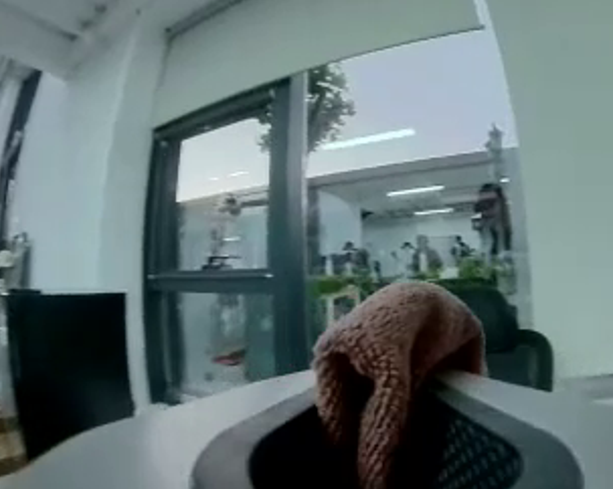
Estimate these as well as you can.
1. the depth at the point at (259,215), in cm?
about 137.3 centimeters
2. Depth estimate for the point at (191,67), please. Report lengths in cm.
about 155.9 centimeters
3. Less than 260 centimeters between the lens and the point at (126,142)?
yes
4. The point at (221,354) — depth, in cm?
about 154.2 centimeters
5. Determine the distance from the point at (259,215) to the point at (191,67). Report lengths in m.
about 0.983 meters
